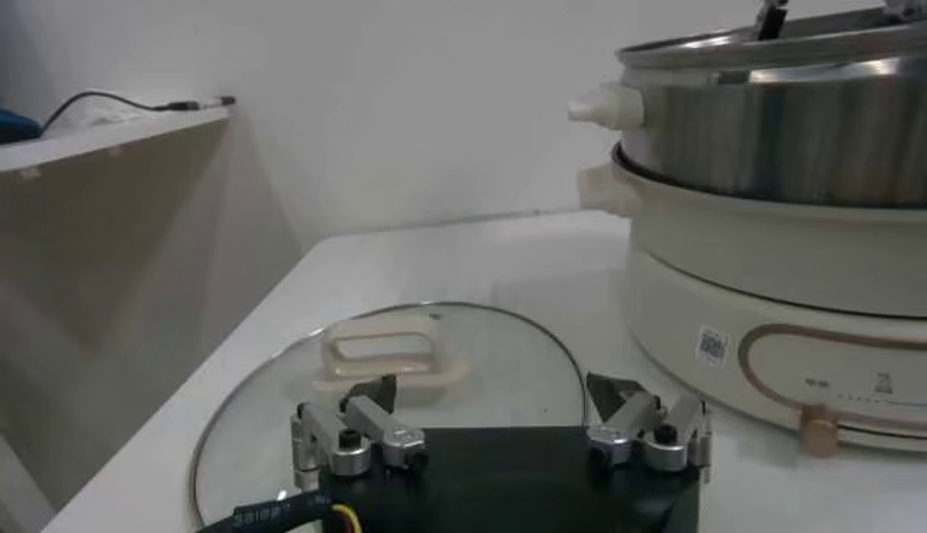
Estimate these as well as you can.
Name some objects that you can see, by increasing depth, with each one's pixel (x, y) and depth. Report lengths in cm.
- glass pot lid: [855, 35]; 18.6 cm
- stainless steel steamer pot: [832, 110]; 20.1 cm
- white electric cooker: [772, 194]; 22.9 cm
- glass pot lid: [454, 364]; 34.1 cm
- white wall shelf: [26, 158]; 39.7 cm

